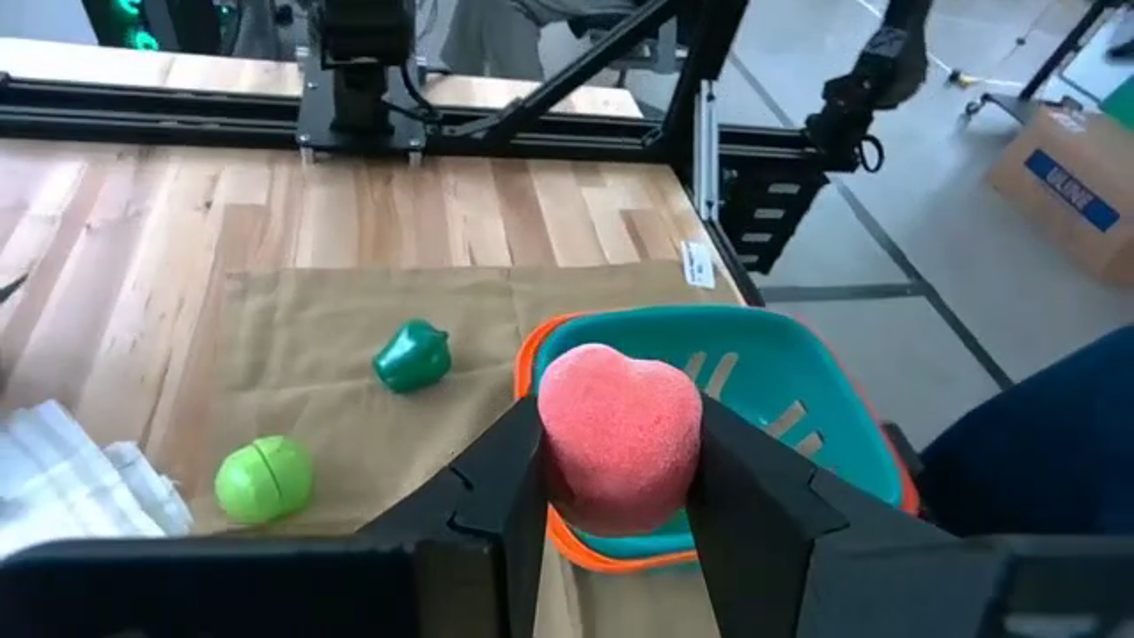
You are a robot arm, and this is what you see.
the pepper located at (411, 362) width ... 54mm
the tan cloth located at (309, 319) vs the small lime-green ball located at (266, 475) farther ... the tan cloth
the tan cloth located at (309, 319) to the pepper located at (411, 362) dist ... 112mm
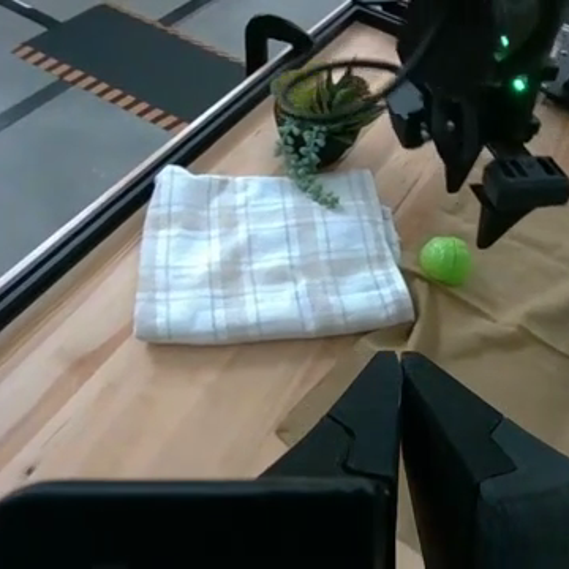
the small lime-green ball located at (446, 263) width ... 50mm
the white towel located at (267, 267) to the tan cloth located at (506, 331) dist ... 240mm
